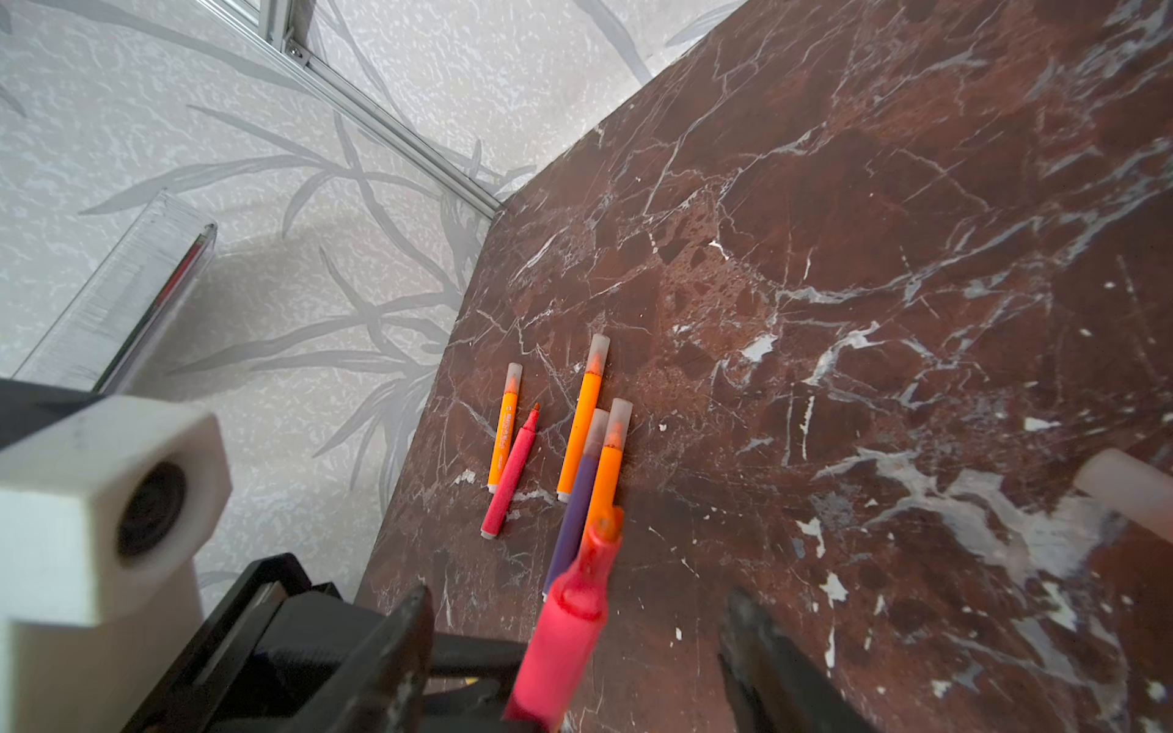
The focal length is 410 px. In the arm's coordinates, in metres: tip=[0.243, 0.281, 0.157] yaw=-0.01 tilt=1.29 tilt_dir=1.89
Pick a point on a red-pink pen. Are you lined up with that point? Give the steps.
Red-pink pen: at (572, 619)
Spot straight below the gripper: (570, 606)
Gap right in the image ≈ -0.001 m
Gap up in the image ≈ -0.003 m
Image right, in the arm's axes = (cos(yaw), sin(yaw)) = (cos(-0.01), sin(-0.01)) = (1.000, -0.010)
Image up, in the arm's axes = (-sin(yaw), cos(yaw)) = (0.010, 1.000)
Move = gap right · image right + gap up · image up = -0.001 · (1.000, -0.010) + (-0.003) · (0.010, 1.000) = (-0.001, -0.003) m
Target = tip + move = (0.243, 0.281) + (-0.001, -0.003) = (0.242, 0.278) m
Distance to move = √((-0.001)² + (-0.003)²) = 0.003 m
Lined up (within 0.02 m)? 0.003 < 0.02, so yes
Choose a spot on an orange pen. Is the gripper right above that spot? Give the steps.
Orange pen: at (596, 360)
Spot straight below the gripper: (570, 606)
Gap right in the image ≈ -0.107 m (measured parallel to the ground, though from here the point appears right of the landing spot)
Gap up in the image ≈ 0.206 m
Image right, in the arm's axes = (cos(yaw), sin(yaw)) = (cos(-0.01), sin(-0.01)) = (1.000, -0.010)
Image up, in the arm's axes = (-sin(yaw), cos(yaw)) = (0.010, 1.000)
Move = gap right · image right + gap up · image up = -0.107 · (1.000, -0.010) + 0.206 · (0.010, 1.000) = (-0.105, 0.207) m
Target = tip + move = (0.243, 0.281) + (-0.105, 0.207) = (0.138, 0.488) m
Distance to move = √((-0.105)² + 0.207²) = 0.232 m
Lined up (within 0.02 m)? 0.232 ≥ 0.02, so no
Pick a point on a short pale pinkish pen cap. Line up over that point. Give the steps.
Short pale pinkish pen cap: at (621, 408)
Spot straight below the gripper: (570, 606)
Gap right in the image ≈ -0.087 m (measured parallel to the ground, though from here the point appears right of the landing spot)
Gap up in the image ≈ 0.150 m
Image right, in the arm's axes = (cos(yaw), sin(yaw)) = (cos(-0.01), sin(-0.01)) = (1.000, -0.010)
Image up, in the arm's axes = (-sin(yaw), cos(yaw)) = (0.010, 1.000)
Move = gap right · image right + gap up · image up = -0.087 · (1.000, -0.010) + 0.150 · (0.010, 1.000) = (-0.085, 0.151) m
Target = tip + move = (0.243, 0.281) + (-0.085, 0.151) = (0.158, 0.432) m
Distance to move = √((-0.085)² + 0.151²) = 0.173 m
Lined up before moving (within 0.02 m)? 0.173 ≥ 0.02, so no
